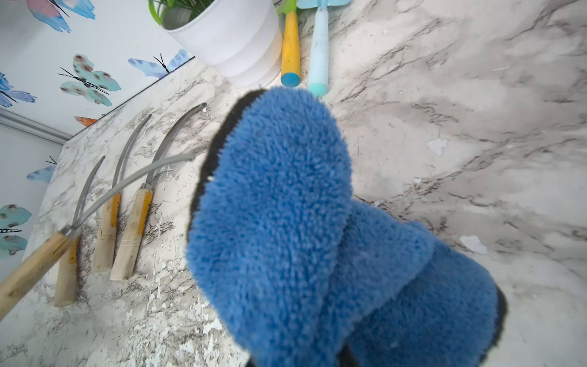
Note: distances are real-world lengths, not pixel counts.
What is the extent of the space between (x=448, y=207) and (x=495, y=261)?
43mm

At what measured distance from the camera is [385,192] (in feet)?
0.619

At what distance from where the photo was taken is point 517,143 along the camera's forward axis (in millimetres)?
158

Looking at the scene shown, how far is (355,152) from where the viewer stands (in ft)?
0.697

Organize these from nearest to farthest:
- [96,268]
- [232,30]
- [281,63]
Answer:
[232,30], [281,63], [96,268]

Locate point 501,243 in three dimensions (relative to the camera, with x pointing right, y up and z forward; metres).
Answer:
(0.147, -0.041, 0.146)

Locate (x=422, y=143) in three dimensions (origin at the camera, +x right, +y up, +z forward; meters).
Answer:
(0.116, 0.033, 0.187)

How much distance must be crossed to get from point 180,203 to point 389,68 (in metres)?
0.323

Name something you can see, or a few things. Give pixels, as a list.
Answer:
- blue rag (279, 222)

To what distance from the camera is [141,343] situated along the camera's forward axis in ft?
0.859

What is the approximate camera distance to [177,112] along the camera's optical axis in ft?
1.277

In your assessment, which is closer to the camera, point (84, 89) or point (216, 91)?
point (216, 91)

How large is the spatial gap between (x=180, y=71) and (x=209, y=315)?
1.440 feet

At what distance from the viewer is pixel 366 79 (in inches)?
9.11

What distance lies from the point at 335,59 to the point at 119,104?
24.38 inches

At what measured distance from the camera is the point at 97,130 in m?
0.536

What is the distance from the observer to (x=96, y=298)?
0.330 m

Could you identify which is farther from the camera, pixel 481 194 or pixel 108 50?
pixel 108 50
